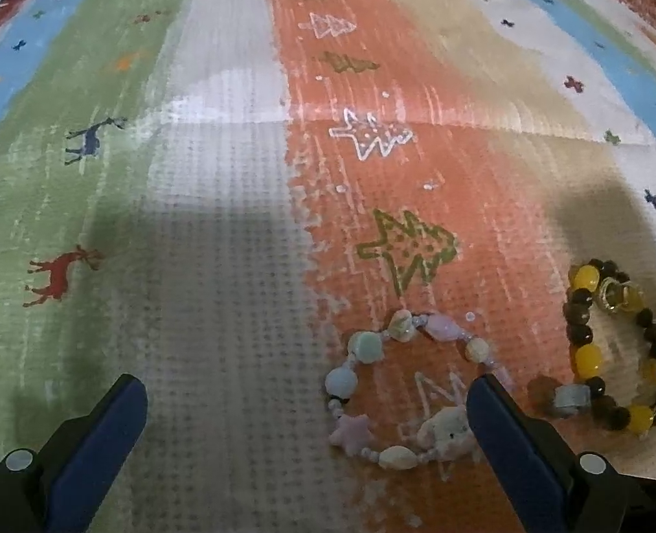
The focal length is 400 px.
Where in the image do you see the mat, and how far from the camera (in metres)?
(234, 230), 0.152 metres

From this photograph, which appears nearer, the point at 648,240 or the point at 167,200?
the point at 167,200

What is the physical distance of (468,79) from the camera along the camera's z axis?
0.760ft

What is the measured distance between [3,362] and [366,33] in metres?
0.290

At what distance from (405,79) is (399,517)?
0.733 ft

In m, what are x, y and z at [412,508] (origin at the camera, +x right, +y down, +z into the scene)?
(0.027, 0.075, 0.105)

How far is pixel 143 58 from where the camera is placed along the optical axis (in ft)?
0.695

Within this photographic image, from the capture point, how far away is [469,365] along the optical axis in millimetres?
133

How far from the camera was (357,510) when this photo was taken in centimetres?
10.4

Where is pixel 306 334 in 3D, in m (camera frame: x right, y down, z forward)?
(-0.007, 0.023, 0.133)

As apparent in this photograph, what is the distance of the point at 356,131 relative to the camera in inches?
7.47

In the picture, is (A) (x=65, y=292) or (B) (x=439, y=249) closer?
(A) (x=65, y=292)

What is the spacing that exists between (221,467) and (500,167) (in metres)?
0.185

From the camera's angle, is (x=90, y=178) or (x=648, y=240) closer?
(x=90, y=178)

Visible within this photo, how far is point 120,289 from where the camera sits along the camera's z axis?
13.3 centimetres

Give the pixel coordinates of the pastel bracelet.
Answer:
(407, 392)

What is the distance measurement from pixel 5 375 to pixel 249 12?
282mm

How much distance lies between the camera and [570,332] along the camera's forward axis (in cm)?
14.4

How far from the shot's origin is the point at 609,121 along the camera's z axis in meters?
0.237
